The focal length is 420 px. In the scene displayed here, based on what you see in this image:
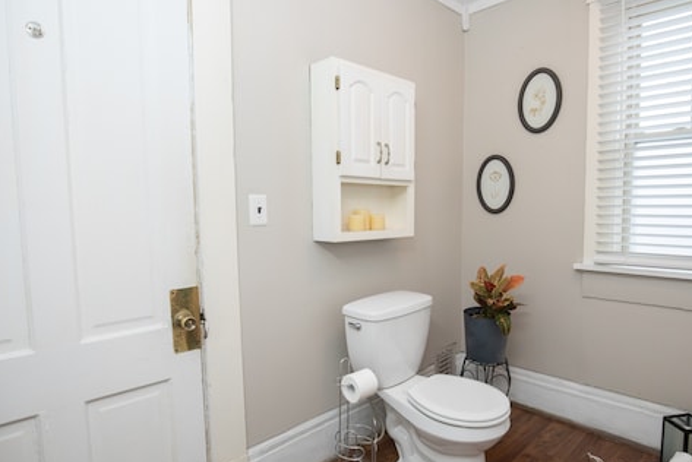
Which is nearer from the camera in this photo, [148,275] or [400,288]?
[148,275]

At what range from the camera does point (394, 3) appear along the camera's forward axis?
227 centimetres

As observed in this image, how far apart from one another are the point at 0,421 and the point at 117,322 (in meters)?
0.37

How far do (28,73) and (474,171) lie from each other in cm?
225

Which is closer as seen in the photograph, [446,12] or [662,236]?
[662,236]

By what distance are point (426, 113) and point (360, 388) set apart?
5.31 feet

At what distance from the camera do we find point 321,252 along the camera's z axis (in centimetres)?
200

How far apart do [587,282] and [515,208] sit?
1.96ft

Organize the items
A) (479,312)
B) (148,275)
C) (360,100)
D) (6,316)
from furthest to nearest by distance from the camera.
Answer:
1. (479,312)
2. (360,100)
3. (148,275)
4. (6,316)

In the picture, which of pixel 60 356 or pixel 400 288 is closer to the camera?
pixel 60 356

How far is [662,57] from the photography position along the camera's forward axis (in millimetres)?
1929

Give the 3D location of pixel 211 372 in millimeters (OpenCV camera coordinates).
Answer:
(-501, 536, 1614)

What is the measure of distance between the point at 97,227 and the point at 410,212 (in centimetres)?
138

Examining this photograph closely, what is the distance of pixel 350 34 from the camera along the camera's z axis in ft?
6.78

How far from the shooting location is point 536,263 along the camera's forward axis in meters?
2.40

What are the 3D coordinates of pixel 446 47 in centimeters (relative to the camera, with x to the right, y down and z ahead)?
(64, -115, 260)

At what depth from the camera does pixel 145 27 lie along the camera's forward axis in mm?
1452

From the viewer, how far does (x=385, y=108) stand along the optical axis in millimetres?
1981

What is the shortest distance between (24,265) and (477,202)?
2.30 meters

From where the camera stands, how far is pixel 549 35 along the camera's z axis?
2.31 meters

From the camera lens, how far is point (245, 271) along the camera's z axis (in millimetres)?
1720

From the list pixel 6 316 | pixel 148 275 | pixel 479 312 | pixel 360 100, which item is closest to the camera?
pixel 6 316

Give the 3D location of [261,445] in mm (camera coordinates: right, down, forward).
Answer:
(-351, 907, 1774)
